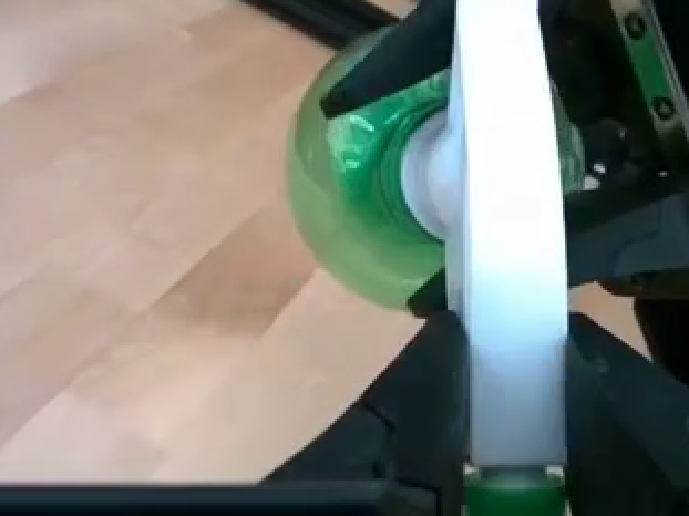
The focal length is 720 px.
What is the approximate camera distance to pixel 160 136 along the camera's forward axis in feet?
1.389

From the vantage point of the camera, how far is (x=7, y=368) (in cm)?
29.2

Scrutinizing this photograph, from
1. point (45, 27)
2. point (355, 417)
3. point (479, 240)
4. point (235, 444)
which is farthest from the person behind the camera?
point (45, 27)

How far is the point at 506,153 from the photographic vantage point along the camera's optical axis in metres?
0.102

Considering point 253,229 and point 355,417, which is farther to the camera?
point 253,229

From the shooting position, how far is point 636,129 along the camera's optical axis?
6.42 inches

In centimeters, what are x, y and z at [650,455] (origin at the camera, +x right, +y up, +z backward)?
(2.8, -1.8, -6.3)

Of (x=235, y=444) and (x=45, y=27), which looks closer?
(x=235, y=444)

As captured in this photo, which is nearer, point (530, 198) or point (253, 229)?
point (530, 198)

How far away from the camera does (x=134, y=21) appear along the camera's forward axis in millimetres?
508

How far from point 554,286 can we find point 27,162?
339 mm

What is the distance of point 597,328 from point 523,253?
15 mm

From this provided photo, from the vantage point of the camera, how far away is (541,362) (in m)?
0.094

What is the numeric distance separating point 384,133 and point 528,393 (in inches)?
3.39

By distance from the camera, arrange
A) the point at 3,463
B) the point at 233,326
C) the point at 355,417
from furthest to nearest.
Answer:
the point at 233,326 → the point at 3,463 → the point at 355,417

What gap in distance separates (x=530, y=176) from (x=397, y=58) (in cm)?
6.0

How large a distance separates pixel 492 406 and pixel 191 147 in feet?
1.179

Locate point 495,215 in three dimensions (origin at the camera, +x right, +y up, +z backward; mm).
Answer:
(21, 6, -99)

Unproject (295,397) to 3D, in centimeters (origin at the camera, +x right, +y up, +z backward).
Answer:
(-2.0, -6.0, -32.1)

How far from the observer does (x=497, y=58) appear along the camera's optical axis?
4.26 inches

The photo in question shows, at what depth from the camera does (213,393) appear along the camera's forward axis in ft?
1.019

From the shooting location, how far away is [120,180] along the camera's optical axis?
38.7 cm

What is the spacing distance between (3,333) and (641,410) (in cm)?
28.3
